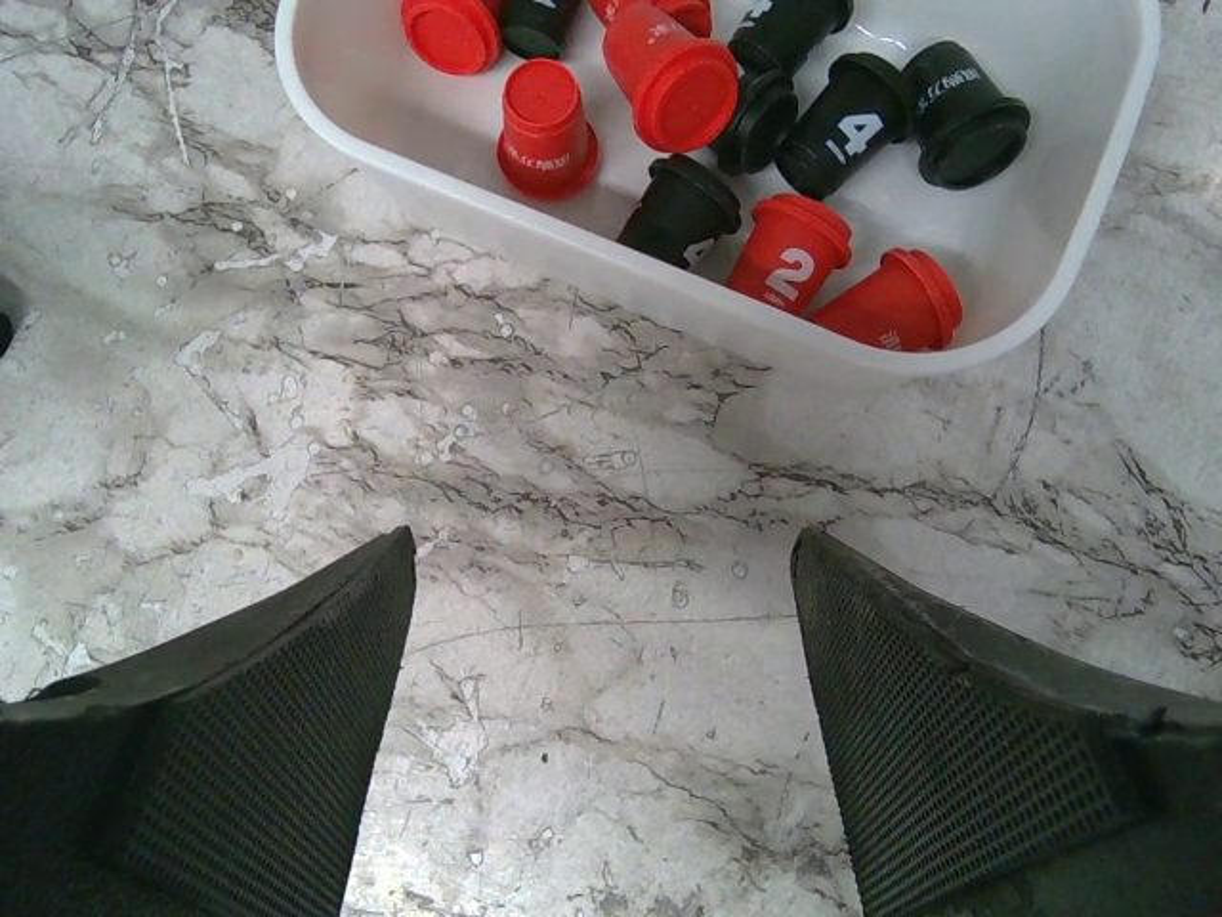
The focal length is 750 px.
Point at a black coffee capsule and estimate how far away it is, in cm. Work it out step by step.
Pixel: (974, 128)
Endpoints: (958, 45), (982, 182)
Span in pixels = √((982 - 958)² + (182 - 45)²) = 139 px
Physical span ≈ 4.7 cm
Distance = focal length · physical span / span in pixels = 750 · 4.7 / 139 = 25.4 cm
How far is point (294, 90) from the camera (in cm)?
21.7
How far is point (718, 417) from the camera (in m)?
0.263
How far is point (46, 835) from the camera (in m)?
0.056
